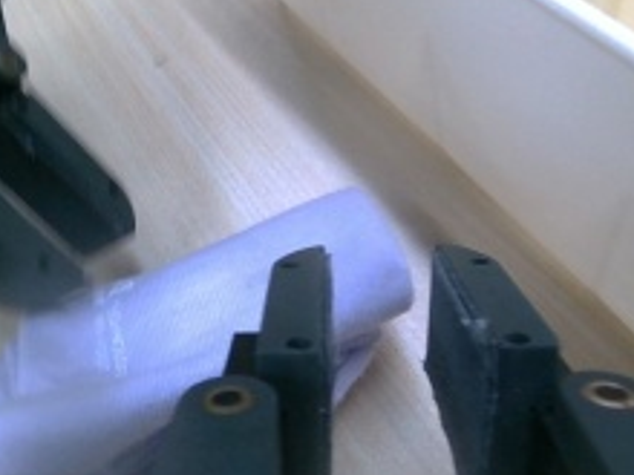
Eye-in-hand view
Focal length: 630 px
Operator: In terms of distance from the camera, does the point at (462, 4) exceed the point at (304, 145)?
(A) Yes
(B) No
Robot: (B)
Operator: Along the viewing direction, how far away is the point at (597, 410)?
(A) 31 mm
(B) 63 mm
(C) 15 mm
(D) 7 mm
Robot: (B)
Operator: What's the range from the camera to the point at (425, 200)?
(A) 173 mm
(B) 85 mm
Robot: (A)
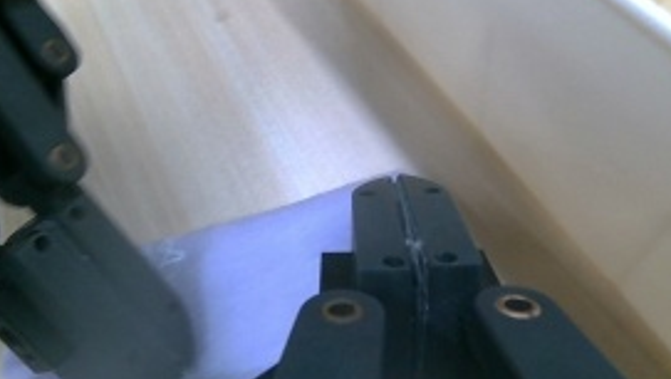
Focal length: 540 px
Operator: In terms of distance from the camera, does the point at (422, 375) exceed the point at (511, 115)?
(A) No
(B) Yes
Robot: (A)
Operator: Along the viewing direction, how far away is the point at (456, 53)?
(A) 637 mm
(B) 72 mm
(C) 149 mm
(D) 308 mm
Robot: (C)
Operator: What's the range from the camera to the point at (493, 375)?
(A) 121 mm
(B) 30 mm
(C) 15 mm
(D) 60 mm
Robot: (D)
